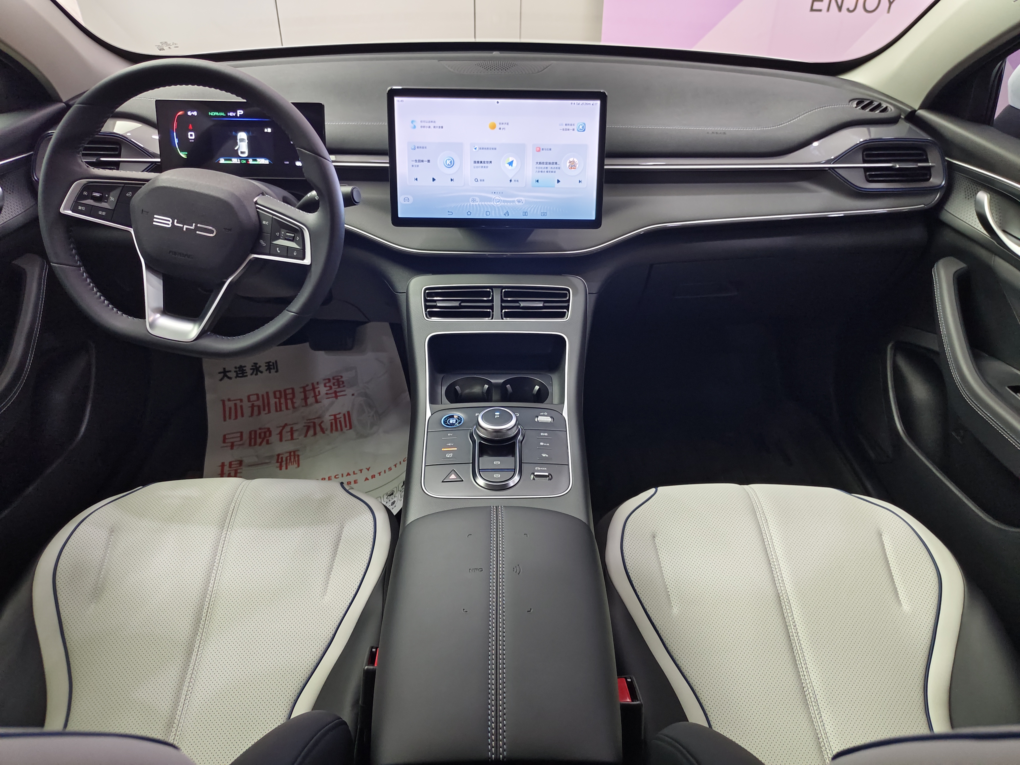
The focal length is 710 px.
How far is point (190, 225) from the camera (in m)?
0.847
